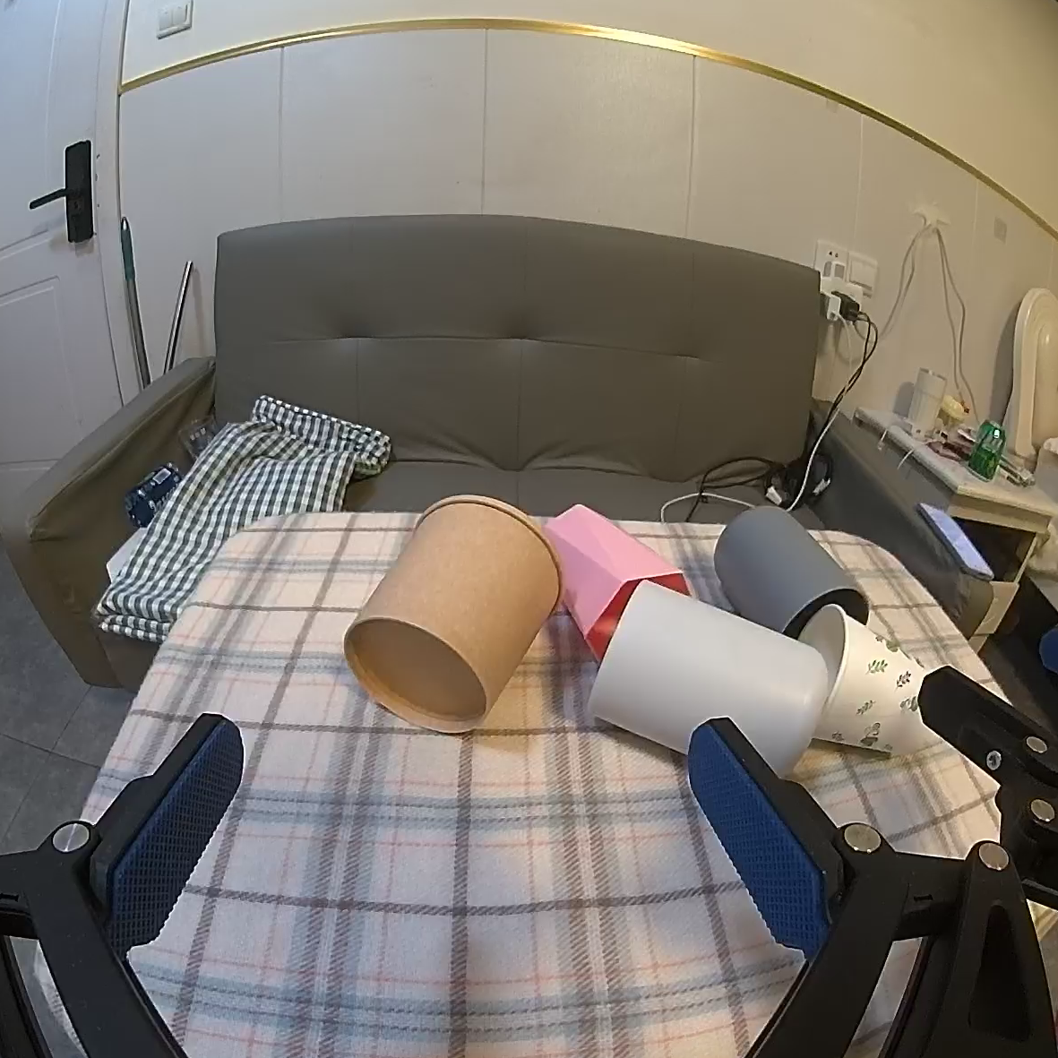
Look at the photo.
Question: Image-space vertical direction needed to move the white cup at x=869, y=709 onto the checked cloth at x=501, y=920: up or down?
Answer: down

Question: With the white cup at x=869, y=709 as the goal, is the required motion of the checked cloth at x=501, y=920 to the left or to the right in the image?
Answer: right

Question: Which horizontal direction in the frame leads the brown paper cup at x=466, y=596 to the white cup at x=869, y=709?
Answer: right

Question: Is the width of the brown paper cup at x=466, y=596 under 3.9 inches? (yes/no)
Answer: Yes

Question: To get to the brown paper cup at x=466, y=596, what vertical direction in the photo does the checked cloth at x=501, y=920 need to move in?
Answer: up

